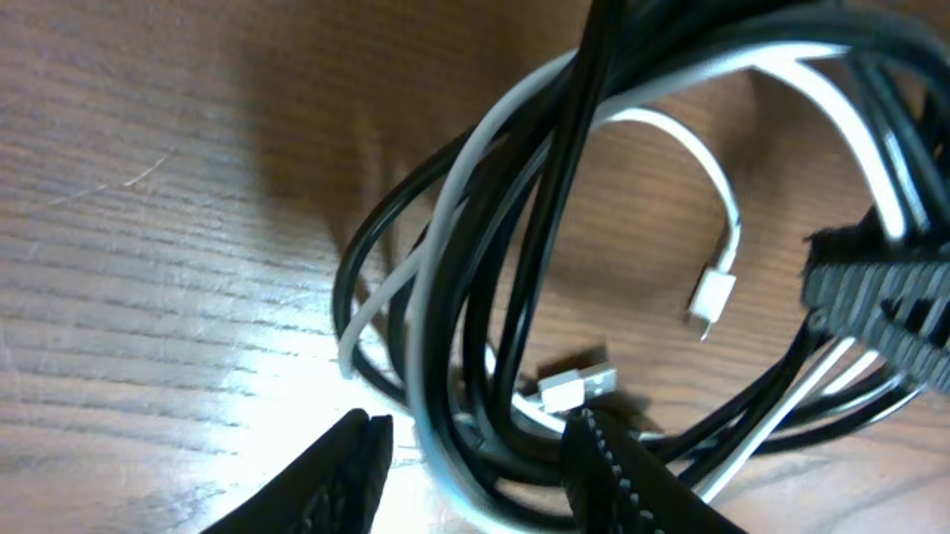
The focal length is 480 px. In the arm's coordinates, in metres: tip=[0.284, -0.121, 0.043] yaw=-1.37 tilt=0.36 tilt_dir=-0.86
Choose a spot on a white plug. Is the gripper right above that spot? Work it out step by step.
White plug: at (713, 297)
Where the gripper would land: (418, 329)
Gap right in the picture ≈ 0.108 m
Gap up in the picture ≈ 0.000 m
Picture right, in the arm's axes = (cos(yaw), sin(yaw)) = (cos(-1.37), sin(-1.37)) = (0.199, -0.980)
Picture up, in the arm's axes = (-sin(yaw), cos(yaw)) = (0.980, 0.199)
Move = gap right × picture right + gap up × picture up = 0.108 × (0.199, -0.980) + 0.000 × (0.980, 0.199) = (0.021, -0.106) m
Target = tip + move = (0.284, -0.121) + (0.021, -0.106) = (0.305, -0.227) m
Distance to move = √(0.021² + (-0.106)²) = 0.108 m
Lined up (within 0.02 m)? 0.108 ≥ 0.02, so no
